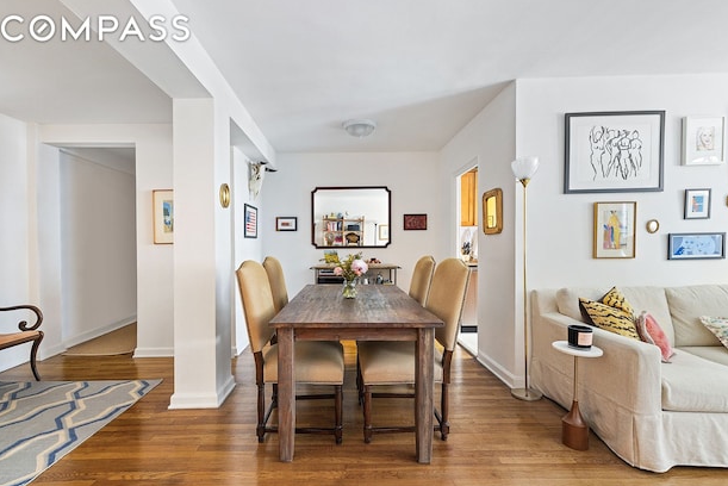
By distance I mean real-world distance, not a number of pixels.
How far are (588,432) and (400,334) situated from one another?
1.22 m

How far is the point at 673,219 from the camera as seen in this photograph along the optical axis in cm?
272

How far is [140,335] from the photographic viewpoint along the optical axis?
143 inches

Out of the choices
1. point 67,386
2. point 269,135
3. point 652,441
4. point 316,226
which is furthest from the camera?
point 316,226

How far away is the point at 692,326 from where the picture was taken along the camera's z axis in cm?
245

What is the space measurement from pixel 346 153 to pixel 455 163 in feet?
5.16

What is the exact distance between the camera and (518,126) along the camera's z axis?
9.02 feet

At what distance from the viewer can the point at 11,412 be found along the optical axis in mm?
2342

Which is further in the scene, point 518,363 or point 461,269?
point 518,363

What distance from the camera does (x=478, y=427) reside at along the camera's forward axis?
7.21 ft

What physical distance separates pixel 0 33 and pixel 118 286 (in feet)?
12.1

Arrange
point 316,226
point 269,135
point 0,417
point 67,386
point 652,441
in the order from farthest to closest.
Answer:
point 316,226
point 269,135
point 67,386
point 0,417
point 652,441

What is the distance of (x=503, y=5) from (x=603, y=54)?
104 cm

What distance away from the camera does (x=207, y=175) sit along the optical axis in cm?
248

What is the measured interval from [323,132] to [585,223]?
2.75 m

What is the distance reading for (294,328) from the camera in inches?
71.4

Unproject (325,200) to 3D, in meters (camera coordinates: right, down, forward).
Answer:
(-0.55, -0.60, 4.93)

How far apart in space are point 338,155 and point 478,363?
10.6 feet

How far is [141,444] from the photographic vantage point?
78.1 inches

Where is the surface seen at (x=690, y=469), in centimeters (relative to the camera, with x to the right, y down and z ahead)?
(166, 116, 178)

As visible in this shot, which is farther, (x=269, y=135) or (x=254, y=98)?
(x=269, y=135)

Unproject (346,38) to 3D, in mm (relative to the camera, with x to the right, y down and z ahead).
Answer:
(-112, -1252, 2137)

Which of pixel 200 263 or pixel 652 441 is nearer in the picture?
pixel 652 441
